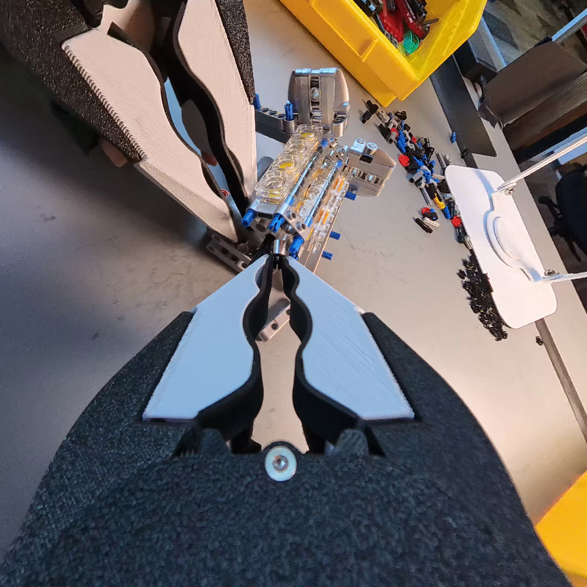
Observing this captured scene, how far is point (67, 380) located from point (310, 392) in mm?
136

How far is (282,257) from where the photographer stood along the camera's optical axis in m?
0.140

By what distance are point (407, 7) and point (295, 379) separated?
58.6 centimetres

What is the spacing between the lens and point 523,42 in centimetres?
362.9

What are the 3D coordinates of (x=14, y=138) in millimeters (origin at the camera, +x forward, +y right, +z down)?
(149, -162, -89)

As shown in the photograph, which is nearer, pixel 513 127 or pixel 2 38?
pixel 2 38

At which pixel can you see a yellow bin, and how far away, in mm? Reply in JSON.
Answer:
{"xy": [342, 25], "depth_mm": 284}

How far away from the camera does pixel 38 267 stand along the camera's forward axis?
13.9 cm

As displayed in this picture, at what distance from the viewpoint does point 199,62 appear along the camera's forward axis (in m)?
0.115

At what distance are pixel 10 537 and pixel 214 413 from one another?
0.135 meters

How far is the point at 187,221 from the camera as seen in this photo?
0.186 meters

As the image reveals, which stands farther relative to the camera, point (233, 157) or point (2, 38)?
point (233, 157)

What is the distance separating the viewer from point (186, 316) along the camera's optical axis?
92 millimetres

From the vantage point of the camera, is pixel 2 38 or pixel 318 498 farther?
pixel 2 38

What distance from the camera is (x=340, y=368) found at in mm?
77

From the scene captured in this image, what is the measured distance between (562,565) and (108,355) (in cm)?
35.1

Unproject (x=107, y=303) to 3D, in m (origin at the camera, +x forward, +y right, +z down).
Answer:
(0.151, -0.107, 0.006)

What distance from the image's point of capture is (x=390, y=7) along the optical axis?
40.8 cm
